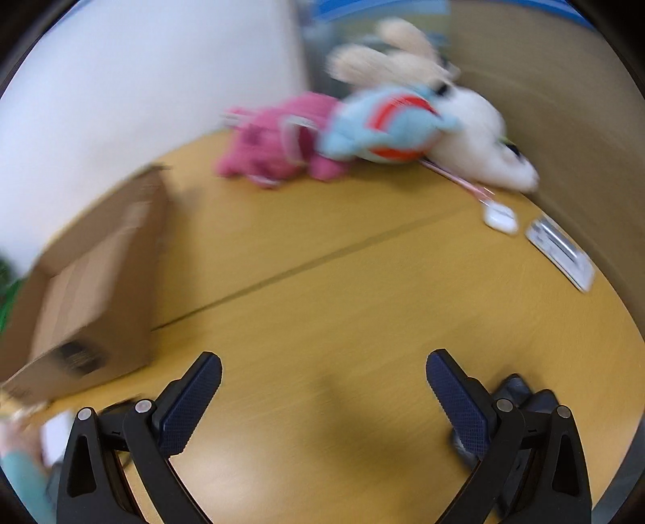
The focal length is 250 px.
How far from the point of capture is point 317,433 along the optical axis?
13.9cm

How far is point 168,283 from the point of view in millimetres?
249

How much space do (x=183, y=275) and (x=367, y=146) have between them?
26.0cm

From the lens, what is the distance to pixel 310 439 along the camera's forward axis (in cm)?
13.7

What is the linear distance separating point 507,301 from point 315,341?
171 mm

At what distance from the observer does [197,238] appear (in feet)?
0.966

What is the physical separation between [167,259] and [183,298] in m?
0.087

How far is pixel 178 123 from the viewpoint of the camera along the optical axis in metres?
0.640

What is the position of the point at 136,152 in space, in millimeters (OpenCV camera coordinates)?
(-682, -464, 626)

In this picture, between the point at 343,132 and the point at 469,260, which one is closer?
the point at 469,260

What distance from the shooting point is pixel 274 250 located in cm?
25.3

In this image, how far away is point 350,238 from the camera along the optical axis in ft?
0.817

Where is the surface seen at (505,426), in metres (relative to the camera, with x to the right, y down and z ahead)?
(0.055, 0.044, 0.049)

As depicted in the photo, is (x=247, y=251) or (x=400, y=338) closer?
(x=400, y=338)

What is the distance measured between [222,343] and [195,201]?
0.943 feet

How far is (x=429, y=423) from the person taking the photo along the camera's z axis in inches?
5.15

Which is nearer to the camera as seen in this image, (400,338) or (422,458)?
(422,458)

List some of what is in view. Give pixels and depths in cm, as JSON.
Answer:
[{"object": "white case", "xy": [500, 217], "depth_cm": 22.6}, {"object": "pink plush", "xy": [274, 141], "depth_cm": 30.3}, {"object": "blue plush", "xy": [386, 125], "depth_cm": 23.2}, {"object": "cream plush", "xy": [467, 133], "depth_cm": 23.8}]
